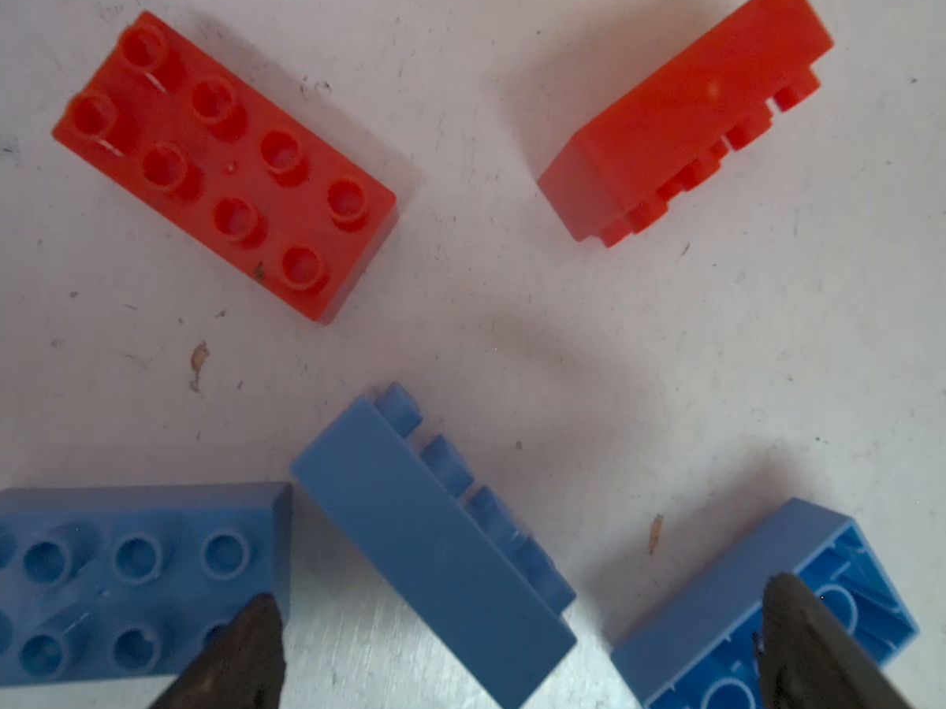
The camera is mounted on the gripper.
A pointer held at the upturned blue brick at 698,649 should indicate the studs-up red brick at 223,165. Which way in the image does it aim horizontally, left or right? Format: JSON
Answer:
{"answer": "left"}
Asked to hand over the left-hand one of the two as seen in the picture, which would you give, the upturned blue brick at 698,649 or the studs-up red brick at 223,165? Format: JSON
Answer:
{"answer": "the studs-up red brick"}
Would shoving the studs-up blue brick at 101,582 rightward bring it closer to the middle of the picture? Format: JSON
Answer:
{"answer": "yes"}
